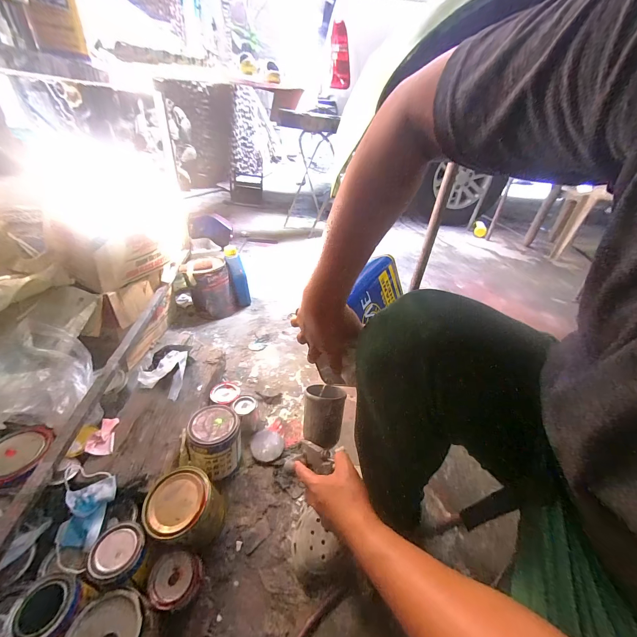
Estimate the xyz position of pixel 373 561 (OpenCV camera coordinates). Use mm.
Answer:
(60, 268, 313)

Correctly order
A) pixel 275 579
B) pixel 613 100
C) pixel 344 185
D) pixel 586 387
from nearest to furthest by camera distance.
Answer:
pixel 613 100
pixel 586 387
pixel 344 185
pixel 275 579

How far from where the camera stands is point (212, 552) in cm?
52.4

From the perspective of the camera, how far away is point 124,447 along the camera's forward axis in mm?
552

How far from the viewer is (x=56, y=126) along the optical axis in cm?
194.6

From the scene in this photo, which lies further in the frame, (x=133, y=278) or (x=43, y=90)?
(x=43, y=90)

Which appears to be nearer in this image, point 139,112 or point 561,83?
point 561,83

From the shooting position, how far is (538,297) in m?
1.502

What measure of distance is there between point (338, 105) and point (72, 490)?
8.508ft

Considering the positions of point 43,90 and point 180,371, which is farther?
point 43,90

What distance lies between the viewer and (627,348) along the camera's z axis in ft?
0.613

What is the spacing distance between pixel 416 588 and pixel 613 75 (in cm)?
41.8

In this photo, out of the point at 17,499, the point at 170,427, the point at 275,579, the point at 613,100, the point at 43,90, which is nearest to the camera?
the point at 613,100

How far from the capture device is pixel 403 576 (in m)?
0.282

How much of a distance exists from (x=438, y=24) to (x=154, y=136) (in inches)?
94.87

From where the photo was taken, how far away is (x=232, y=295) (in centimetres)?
117.4

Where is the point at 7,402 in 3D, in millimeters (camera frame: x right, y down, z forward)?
(-576, 156, 527)

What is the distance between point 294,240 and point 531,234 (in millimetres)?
1793

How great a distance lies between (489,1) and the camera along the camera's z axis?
20.95 inches

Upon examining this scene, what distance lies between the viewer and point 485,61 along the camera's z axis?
0.226 m

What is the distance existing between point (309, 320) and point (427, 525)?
538 millimetres

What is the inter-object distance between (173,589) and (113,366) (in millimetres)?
438

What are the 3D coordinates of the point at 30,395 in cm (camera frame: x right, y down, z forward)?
(-54.5, 14.5, 53.7)
